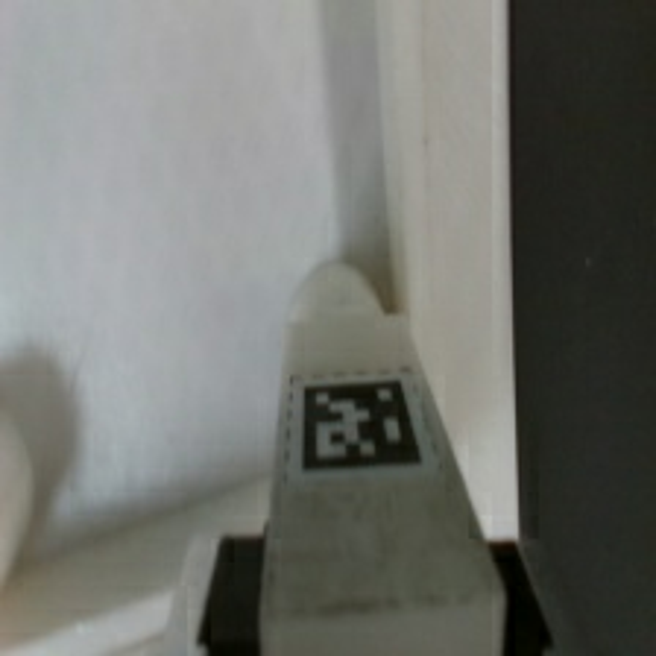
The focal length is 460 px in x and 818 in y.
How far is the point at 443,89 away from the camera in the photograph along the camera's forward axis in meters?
0.11

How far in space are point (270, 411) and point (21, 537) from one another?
7.9 centimetres

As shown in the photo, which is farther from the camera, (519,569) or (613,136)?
(613,136)

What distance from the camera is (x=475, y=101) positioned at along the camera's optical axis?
111 mm

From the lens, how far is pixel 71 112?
128mm

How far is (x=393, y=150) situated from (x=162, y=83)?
0.213 feet

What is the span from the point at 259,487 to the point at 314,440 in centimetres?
7.9

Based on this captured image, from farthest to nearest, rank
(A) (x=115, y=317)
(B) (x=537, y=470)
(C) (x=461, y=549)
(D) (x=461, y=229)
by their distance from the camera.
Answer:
1. (B) (x=537, y=470)
2. (A) (x=115, y=317)
3. (D) (x=461, y=229)
4. (C) (x=461, y=549)

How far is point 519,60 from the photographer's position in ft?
0.46

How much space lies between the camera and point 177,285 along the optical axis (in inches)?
5.43

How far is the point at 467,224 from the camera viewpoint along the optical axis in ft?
0.38

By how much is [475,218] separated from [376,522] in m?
0.07

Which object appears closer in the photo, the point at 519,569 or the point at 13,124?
the point at 519,569

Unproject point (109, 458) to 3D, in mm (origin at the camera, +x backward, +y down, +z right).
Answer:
(-145, 24, -70)

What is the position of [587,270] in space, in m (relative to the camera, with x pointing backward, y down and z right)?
(-0.152, -0.010, 0.083)

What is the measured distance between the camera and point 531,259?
15.0 cm

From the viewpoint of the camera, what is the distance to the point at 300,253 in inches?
5.50

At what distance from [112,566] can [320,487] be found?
3.90 inches

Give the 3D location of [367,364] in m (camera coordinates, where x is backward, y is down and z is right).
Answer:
(-0.087, 0.004, 0.007)

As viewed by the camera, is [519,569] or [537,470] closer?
[519,569]

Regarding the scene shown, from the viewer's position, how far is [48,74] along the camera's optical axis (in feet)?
0.41

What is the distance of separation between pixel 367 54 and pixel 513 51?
0.147ft

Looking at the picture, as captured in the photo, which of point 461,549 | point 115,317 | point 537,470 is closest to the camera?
point 461,549
